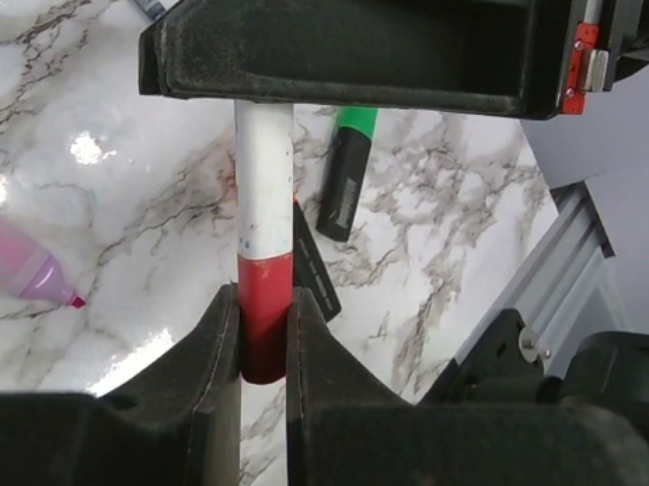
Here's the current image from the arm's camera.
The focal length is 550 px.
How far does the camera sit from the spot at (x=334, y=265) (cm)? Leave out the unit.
35.3

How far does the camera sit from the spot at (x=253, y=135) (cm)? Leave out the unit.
11.3

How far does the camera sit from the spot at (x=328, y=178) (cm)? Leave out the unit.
35.4

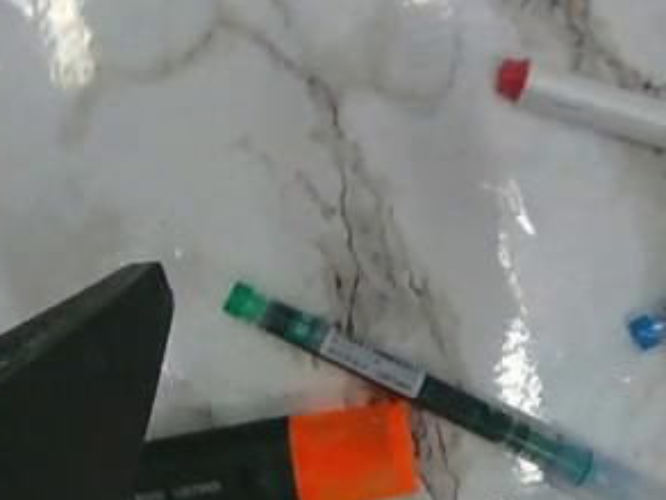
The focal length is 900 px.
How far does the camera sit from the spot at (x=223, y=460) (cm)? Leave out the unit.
25.0

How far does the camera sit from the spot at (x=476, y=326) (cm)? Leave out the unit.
25.8

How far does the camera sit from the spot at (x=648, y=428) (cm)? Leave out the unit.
26.0

